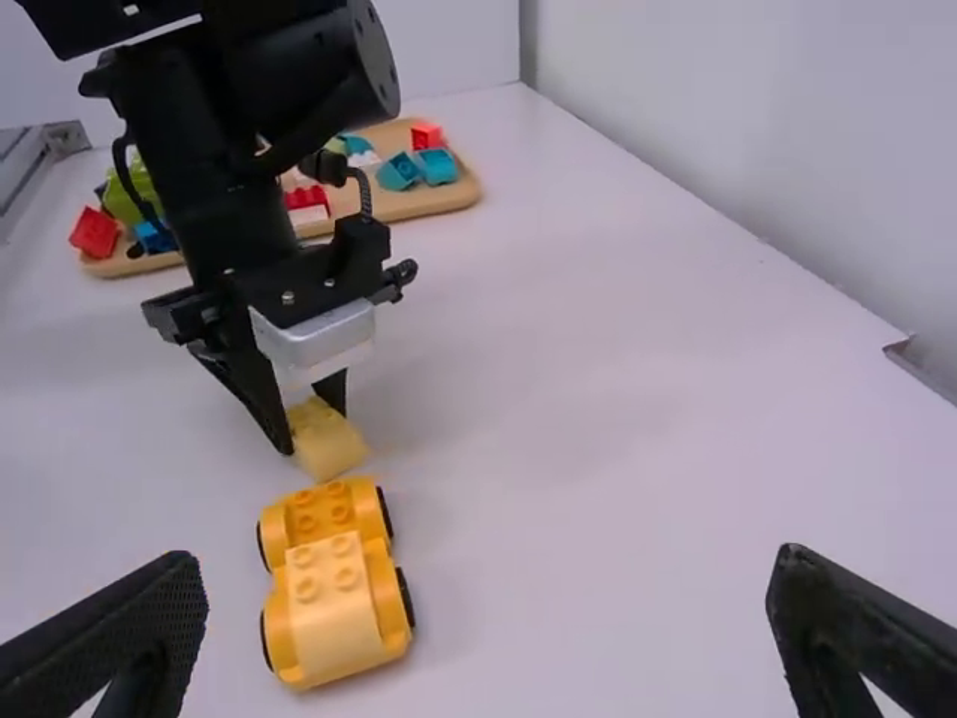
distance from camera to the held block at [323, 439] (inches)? 12.9 in.
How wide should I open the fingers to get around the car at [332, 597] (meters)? 0.055 m.
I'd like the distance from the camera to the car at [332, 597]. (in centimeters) 23.1 cm.
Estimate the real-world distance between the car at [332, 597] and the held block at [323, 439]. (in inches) 4.4 in.
